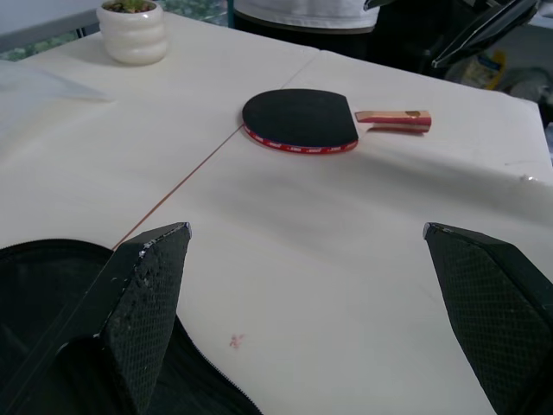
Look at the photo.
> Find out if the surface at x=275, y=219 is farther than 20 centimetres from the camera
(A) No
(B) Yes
(B) Yes
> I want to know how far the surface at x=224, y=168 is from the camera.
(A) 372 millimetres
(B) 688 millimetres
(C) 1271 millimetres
(A) 372 millimetres
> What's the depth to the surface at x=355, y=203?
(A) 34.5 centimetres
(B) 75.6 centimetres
(A) 34.5 centimetres
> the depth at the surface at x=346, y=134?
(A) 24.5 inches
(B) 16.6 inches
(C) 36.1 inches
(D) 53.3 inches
(B) 16.6 inches
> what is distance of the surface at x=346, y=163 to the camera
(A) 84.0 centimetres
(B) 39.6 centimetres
(B) 39.6 centimetres
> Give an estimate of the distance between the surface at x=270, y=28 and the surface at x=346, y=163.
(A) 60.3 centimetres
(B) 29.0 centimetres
(A) 60.3 centimetres
